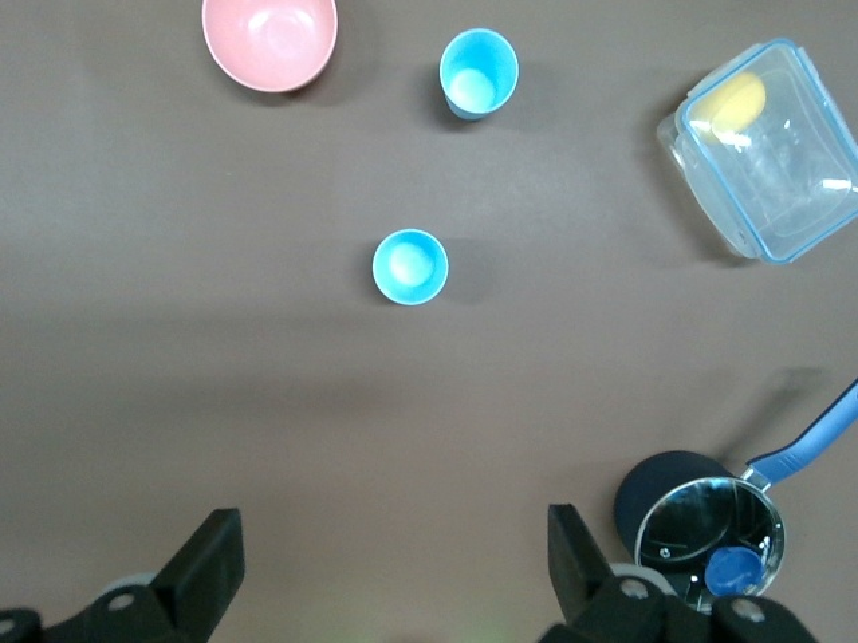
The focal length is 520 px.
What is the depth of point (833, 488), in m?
0.66
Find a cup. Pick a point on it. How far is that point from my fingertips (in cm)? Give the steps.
Where the fingertips would meet: at (398, 512), depth: about 16.4 cm
Cup: at (477, 60), depth: about 55.6 cm
Ahead = object depth - fingertip depth = 55.6 - 16.4 = 39.2 cm
Right of the fingertips: about 6.0 cm
Down from the fingertips: about -34.3 cm
Straight-line distance = sqrt(ahead^2 + right^2 + down^2) = sqrt(39.2^2 + 6.0^2 + (-34.3)^2) = 52.4 cm
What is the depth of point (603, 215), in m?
0.60
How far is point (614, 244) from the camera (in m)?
0.61
